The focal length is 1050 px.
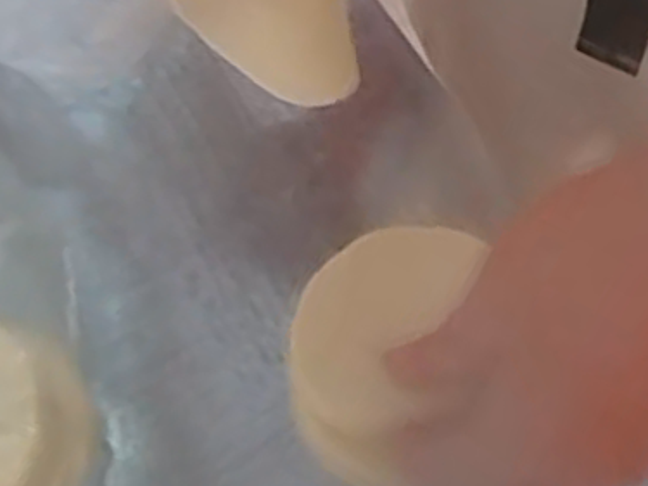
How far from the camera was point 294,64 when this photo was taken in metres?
0.334

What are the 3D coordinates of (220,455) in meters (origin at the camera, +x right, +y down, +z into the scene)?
(-0.040, 0.083, 0.432)

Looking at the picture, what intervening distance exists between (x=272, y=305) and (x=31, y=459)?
110 millimetres

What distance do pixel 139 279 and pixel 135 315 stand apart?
0.016 metres

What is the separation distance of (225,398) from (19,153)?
15.0cm

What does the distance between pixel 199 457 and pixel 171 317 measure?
0.059m

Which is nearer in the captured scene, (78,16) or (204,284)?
(78,16)

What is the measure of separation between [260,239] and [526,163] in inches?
7.70

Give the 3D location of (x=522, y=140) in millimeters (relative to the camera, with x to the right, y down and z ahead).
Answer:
(115, -59, 598)

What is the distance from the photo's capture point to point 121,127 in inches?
19.12

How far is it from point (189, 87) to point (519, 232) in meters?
0.206

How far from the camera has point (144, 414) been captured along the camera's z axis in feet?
1.440

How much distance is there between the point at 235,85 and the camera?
1.609 ft

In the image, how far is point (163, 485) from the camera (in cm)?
43.0

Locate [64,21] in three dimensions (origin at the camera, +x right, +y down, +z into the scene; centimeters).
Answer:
(-10.0, -8.6, 41.3)

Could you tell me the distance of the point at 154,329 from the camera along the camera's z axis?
451 mm

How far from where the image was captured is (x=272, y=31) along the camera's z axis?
0.330 meters

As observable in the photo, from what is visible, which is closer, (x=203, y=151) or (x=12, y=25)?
(x=12, y=25)

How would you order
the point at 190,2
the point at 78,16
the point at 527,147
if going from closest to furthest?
the point at 190,2 < the point at 78,16 < the point at 527,147

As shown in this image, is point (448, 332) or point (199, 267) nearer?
point (448, 332)

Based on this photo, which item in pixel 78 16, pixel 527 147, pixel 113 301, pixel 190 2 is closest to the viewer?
pixel 190 2

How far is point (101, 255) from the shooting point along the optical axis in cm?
46.5

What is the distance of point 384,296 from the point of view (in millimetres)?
397
